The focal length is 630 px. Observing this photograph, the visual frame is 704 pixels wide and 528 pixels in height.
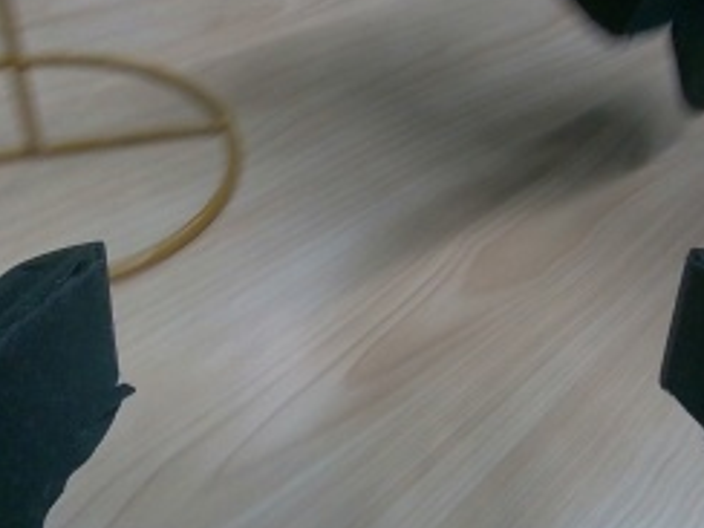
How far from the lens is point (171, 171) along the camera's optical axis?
25.1cm

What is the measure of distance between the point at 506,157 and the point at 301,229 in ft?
0.364

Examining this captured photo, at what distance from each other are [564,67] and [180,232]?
0.255 metres

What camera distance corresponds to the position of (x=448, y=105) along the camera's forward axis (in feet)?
1.049

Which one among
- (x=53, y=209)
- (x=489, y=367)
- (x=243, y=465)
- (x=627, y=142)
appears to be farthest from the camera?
(x=627, y=142)

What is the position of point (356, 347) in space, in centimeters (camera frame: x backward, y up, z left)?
(-20.0, -2.7, -0.1)

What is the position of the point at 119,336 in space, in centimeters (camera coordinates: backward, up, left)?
(-19.2, -2.2, 7.2)

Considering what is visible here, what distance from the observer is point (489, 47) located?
0.375 meters

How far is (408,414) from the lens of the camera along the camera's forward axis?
18.5 centimetres

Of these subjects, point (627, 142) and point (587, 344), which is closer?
point (587, 344)

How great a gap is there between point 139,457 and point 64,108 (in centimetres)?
17.9

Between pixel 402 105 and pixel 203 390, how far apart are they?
18.9 cm

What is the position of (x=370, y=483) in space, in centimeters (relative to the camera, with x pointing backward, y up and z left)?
(-16.8, -5.9, -0.5)

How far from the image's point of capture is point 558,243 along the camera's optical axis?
0.250 meters

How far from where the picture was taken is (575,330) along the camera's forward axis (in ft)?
0.715

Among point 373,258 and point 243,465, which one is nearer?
point 243,465

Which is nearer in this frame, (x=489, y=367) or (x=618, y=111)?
(x=489, y=367)

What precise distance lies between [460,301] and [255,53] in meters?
0.192

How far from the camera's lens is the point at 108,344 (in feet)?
0.294

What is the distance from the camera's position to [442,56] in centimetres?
35.9

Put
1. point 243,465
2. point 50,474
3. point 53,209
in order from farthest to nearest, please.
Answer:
point 53,209
point 243,465
point 50,474

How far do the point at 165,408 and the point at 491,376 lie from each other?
0.099m

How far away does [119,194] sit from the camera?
0.782ft
